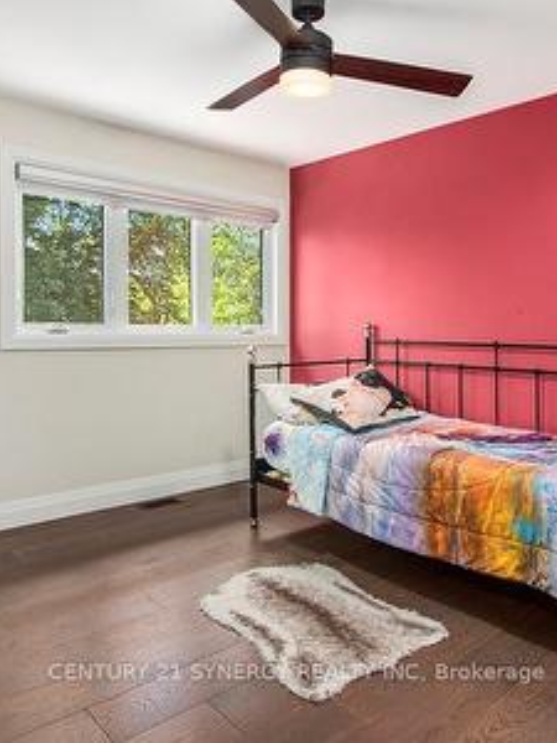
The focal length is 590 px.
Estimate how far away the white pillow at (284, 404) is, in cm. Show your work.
Edge pixels: (257, 383), (316, 421)
Physical size ≈ 37.8 cm
Size in pixels = √((316 − 257)² + (421 − 383)²) = 70 px
Distance = focal length × physical size / size in pixels = 590 × 37.8 / 70 = 318.6 cm
